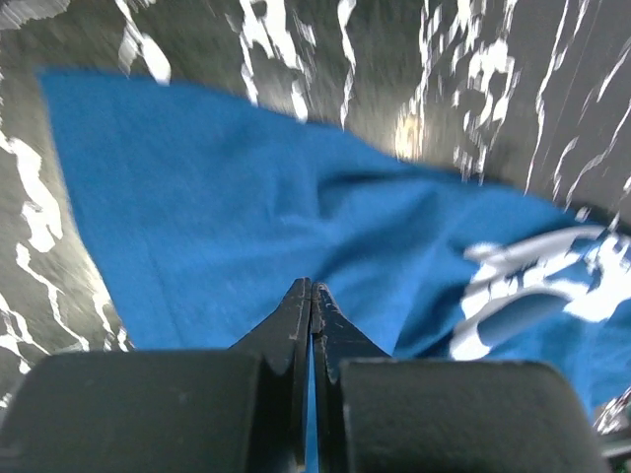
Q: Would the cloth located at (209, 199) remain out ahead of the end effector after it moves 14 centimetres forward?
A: Nope
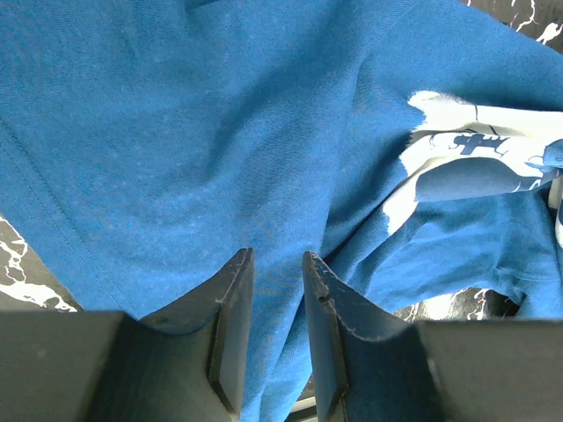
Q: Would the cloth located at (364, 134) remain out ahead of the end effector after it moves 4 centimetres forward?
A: Yep
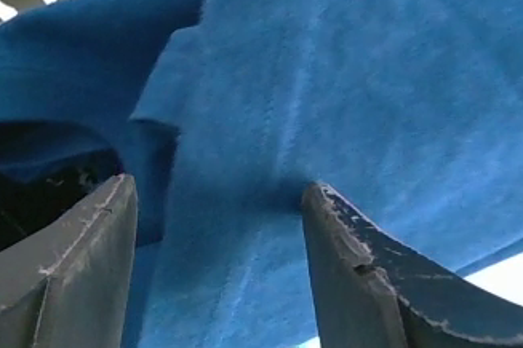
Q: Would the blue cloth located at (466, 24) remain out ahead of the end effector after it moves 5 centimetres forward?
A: Nope
